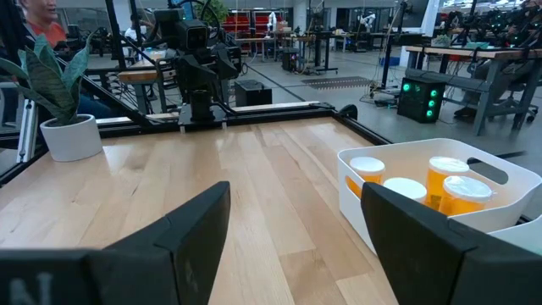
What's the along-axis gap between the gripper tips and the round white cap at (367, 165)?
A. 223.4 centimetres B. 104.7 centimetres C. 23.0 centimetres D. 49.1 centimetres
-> C. 23.0 centimetres
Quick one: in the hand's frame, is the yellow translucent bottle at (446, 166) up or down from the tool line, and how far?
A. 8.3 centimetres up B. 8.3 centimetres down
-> B. 8.3 centimetres down
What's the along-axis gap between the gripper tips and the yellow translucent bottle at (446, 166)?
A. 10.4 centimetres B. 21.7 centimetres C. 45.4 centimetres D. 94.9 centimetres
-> B. 21.7 centimetres
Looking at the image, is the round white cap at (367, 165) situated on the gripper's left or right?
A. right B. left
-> A. right
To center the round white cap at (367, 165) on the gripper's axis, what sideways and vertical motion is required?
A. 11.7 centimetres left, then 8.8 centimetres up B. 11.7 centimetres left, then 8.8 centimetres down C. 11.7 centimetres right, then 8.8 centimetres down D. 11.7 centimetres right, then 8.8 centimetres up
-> C. 11.7 centimetres right, then 8.8 centimetres down
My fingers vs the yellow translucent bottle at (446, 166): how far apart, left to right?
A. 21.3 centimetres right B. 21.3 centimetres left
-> A. 21.3 centimetres right
